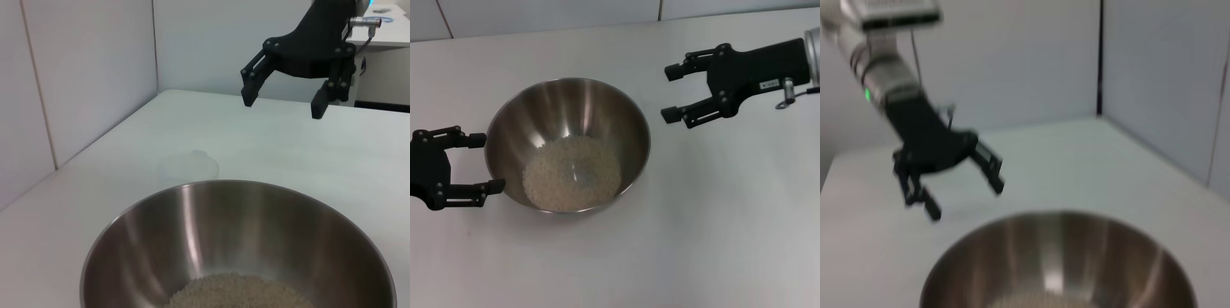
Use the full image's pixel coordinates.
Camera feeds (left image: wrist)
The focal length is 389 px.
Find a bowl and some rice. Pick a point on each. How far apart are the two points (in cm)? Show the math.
Bowl: pixel (192, 244), depth ≈ 38.4 cm
Rice: pixel (237, 292), depth ≈ 37.1 cm
Difference across the image ≈ 6.0 cm
Depth difference = 38.4 - 37.1 = 1.3 cm
Distance = √(difference across the image² + depth difference²) = √(6.0² + 1.3²) = 6.1 cm
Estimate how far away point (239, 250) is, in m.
0.390
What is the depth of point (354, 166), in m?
0.585
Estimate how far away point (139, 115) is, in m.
0.777
